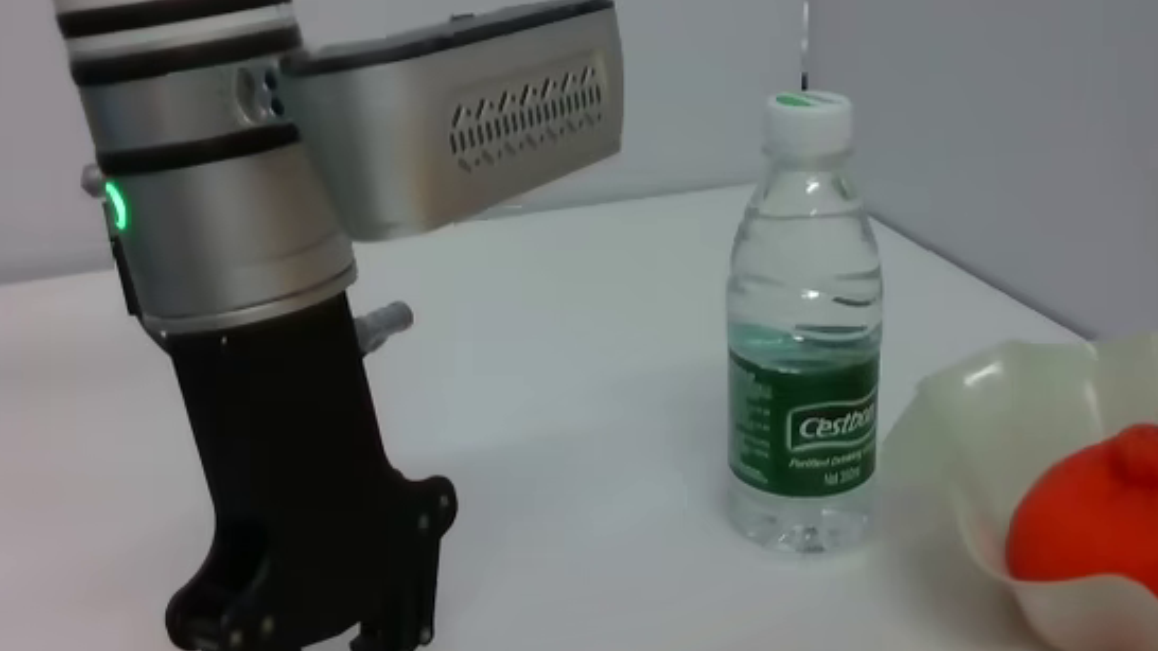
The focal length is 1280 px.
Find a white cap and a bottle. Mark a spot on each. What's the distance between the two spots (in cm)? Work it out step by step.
White cap: at (811, 126), depth ~ 45.1 cm
Bottle: at (806, 285), depth ~ 46.7 cm
Offset across the image ~ 5.6 cm
Depth offset = 46.7 - 45.1 = 1.6 cm
Distance = sqrt(offset across the image**2 + depth offset**2) = sqrt(5.6**2 + 1.6**2) = 5.8 cm
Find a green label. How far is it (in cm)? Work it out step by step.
Location: (800, 429)
Edges: (730, 426), (876, 426)
Size in the image = 876 - 730 = 146 px
True size ~ 5.6 cm
Depth = focal length * true size / size in the image = 1280 * 5.6 / 146 = 49.1 cm
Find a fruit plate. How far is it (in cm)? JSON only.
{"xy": [989, 423], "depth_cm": 53.7}
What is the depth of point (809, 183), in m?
0.463
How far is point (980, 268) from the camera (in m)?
0.778
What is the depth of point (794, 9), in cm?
92.8
